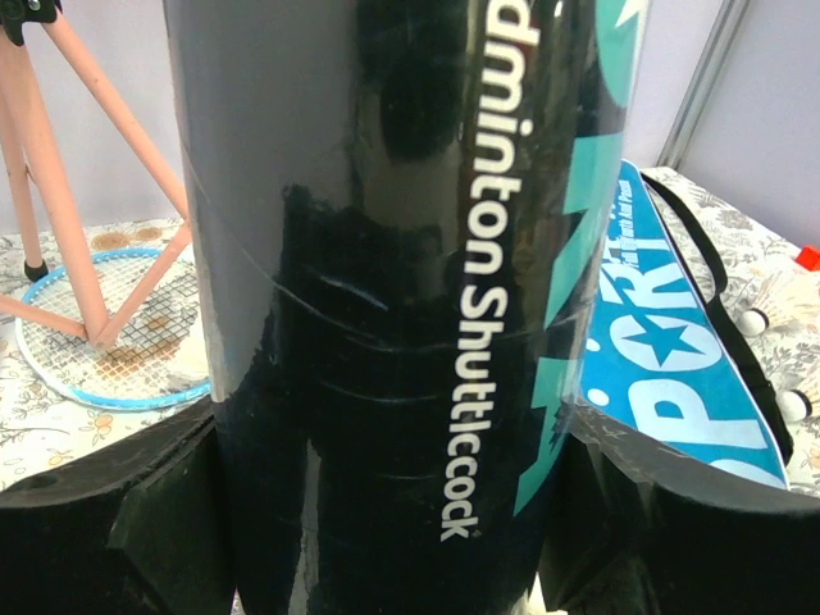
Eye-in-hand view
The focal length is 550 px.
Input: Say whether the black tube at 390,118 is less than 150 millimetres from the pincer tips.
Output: Yes.
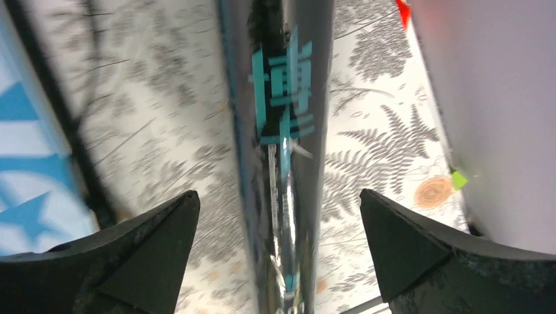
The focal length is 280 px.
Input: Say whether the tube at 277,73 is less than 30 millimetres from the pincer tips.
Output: No.
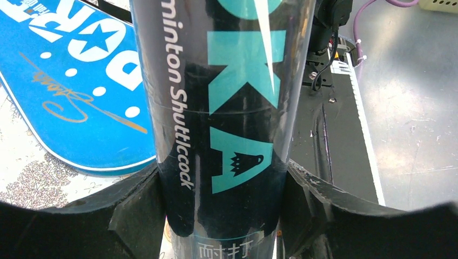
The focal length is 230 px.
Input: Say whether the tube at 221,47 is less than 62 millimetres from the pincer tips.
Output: No.
